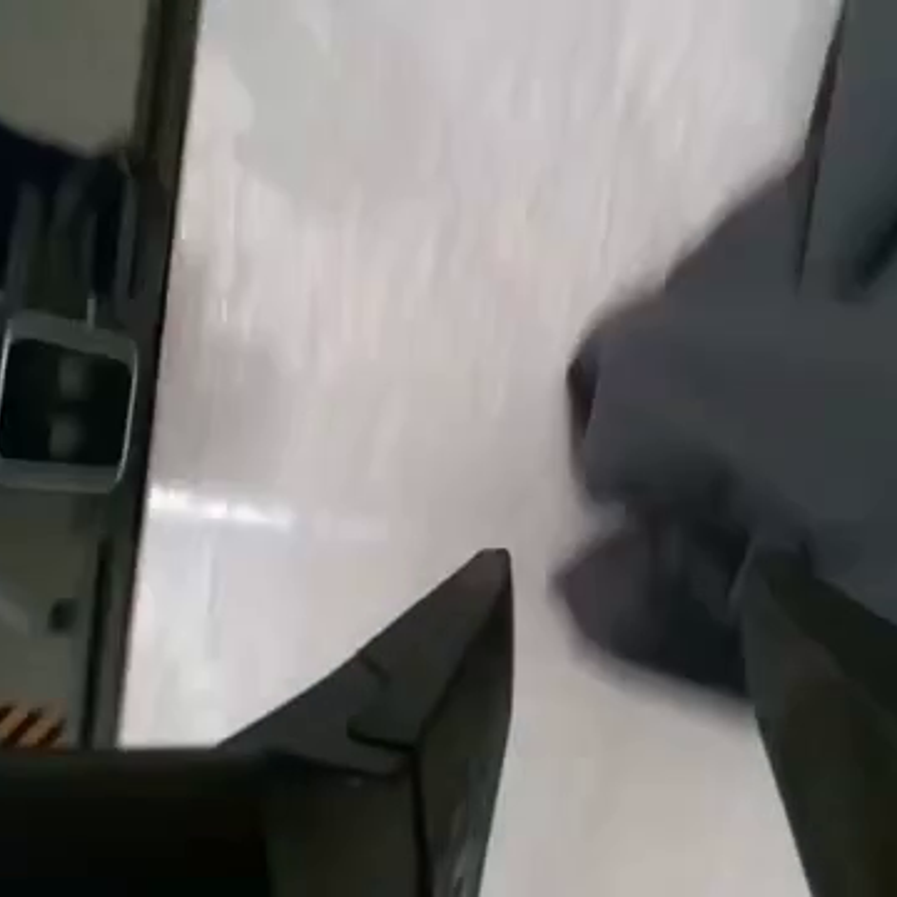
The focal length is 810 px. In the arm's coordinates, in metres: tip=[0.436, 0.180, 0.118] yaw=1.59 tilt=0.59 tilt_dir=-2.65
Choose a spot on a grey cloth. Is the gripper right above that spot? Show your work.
Grey cloth: pixel (880, 394)
Spot straight below the gripper: (703, 586)
Error right in the picture: about 0.041 m
Error up in the picture: about 0.041 m
Picture right, in the arm's axes = (cos(yaw), sin(yaw)) = (cos(1.59), sin(1.59)) = (-0.019, 1.000)
Picture up, in the arm's axes = (-sin(yaw), cos(yaw)) = (-1.000, -0.019)
Move = error right * picture right + error up * picture up = 0.041 * (-0.019, 1.000) + 0.041 * (-1.000, -0.019) = (-0.042, 0.040) m
Target = tip + move = (0.436, 0.180) + (-0.042, 0.040) = (0.394, 0.220) m
Distance to move = sqrt((-0.042)^2 + 0.040^2) = 0.058 m
Lined up (within 0.02 m)? 0.058 >= 0.02, so no
